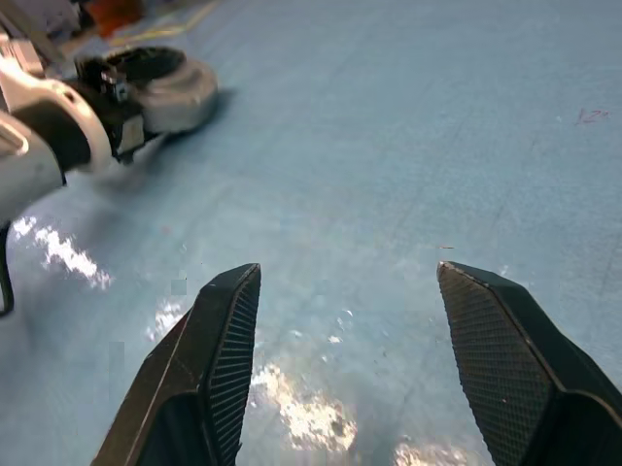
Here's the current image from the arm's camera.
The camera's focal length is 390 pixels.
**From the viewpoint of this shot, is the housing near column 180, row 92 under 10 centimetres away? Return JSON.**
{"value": false}

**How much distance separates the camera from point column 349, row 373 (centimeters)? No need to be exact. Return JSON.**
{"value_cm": 16}

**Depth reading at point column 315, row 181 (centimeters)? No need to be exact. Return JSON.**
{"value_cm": 24}

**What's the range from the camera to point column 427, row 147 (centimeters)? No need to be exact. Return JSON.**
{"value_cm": 22}

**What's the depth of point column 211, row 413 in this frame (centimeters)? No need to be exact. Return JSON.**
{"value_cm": 6}

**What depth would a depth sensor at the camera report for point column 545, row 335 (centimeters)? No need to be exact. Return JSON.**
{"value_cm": 7}

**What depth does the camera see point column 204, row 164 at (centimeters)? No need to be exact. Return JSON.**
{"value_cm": 30}

